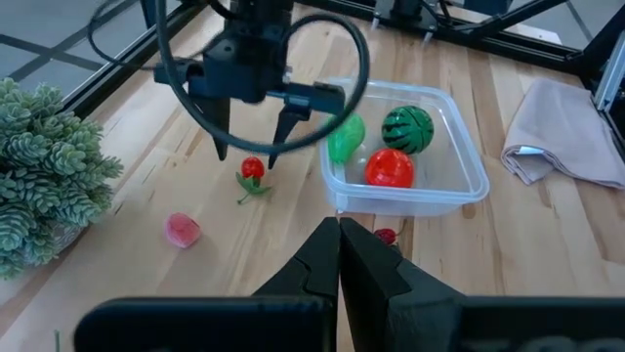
Q1. how much do we shift the wrist sideways to center the fingers on the striped green melon ball near (407, 128)
Answer in a sentence.
A1. My estimate is 9.5 centimeters to the right.

Q2. How far ahead of your fingertips is the striped green melon ball near (407, 128), counting only the way the gripper faces? Tell me briefly.
A2. Still 26.5 centimeters.

Q3. Is the gripper currently to the right of the red ball near (390, 167), so that it must move left?
A3. no

Q4. Is the red ball near (390, 167) still farther away than 40 centimeters along the line the tool tip is pointing?
A4. no

